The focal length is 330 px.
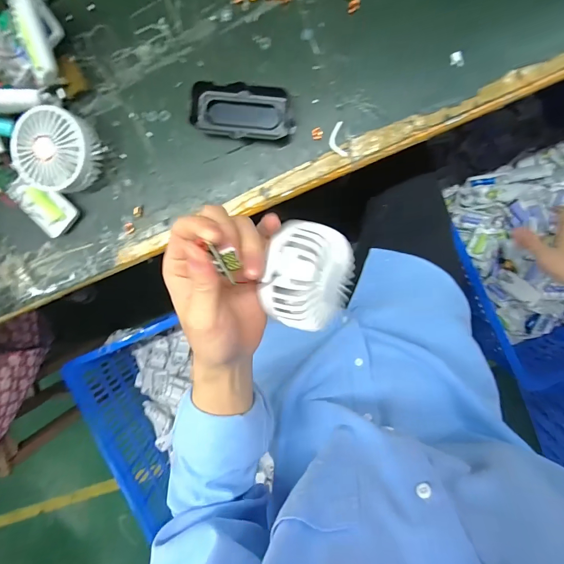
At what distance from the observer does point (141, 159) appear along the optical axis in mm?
385

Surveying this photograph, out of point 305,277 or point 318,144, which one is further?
point 318,144

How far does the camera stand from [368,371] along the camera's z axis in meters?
0.437

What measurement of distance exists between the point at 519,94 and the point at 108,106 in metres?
0.451

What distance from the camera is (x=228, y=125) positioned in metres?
0.363

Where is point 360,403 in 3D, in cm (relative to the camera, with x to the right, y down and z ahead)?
(10.1, 15.6, 41.5)

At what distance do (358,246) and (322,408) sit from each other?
0.272m

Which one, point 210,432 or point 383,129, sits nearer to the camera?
point 210,432

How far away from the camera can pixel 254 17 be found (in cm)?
34.3

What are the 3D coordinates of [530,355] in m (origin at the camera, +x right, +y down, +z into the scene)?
(0.601, 0.179, 0.777)

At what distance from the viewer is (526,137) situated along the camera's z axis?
0.782m

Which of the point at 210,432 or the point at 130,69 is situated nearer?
the point at 210,432

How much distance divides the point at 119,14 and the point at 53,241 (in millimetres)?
272

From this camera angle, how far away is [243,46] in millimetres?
350

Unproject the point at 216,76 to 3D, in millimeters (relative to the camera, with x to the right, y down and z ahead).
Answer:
(-71, -225, 357)

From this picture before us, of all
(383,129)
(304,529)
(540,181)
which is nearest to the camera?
(304,529)

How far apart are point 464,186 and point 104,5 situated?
29.05 inches

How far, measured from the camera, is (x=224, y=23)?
348mm

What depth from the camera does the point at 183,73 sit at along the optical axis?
14.29 inches

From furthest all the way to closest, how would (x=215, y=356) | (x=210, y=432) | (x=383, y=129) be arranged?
(x=383, y=129) > (x=210, y=432) > (x=215, y=356)

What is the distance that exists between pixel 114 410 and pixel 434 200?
0.907 meters

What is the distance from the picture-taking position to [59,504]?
1.299 m

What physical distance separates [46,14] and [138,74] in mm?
93
